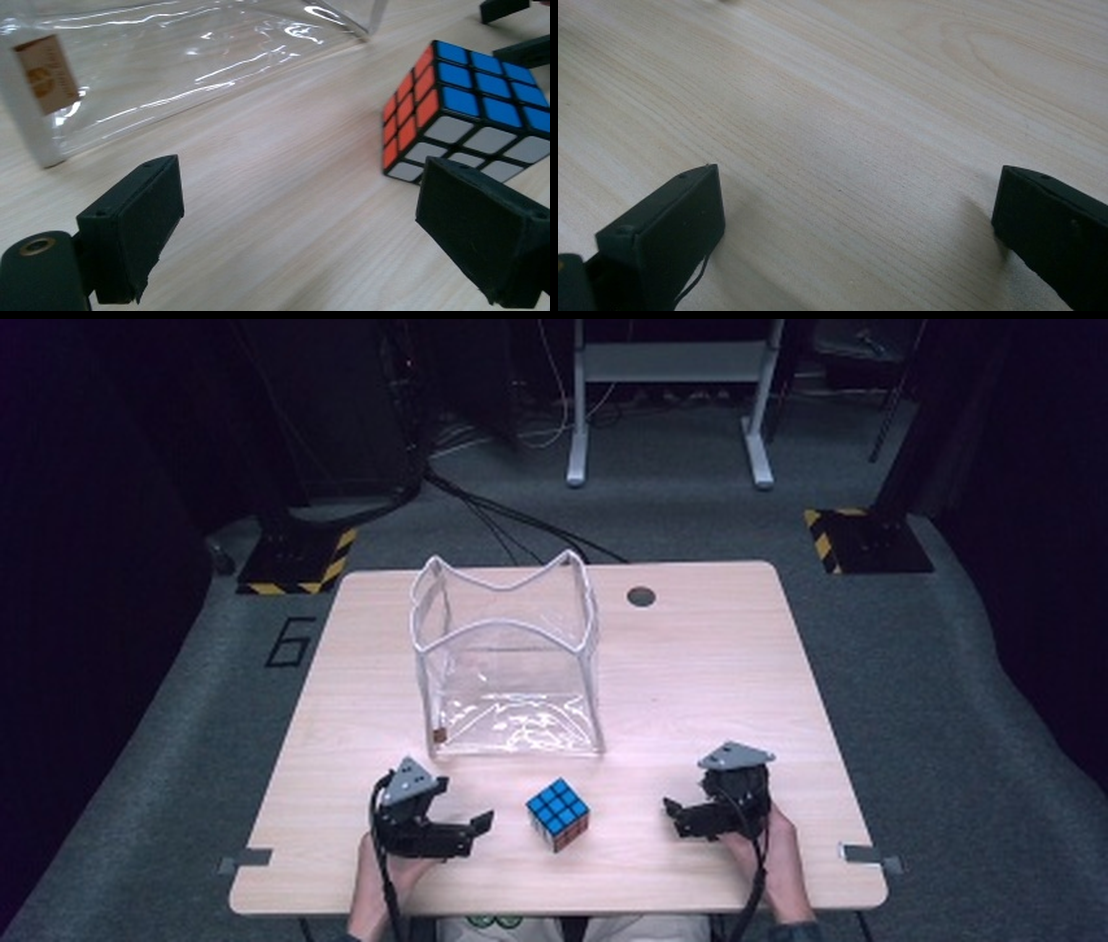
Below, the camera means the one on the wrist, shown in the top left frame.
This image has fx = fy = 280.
Roughly how long would you say the small brown label @ [47, 73] is? Use centimeters. Digits only. 3.0
Distance of the cube @ [465, 113] from the lens? Use centimeters. Digits only. 12.3
Find the depth of the small brown label @ [47, 73]. Use centimeters. Digits only. 11.4
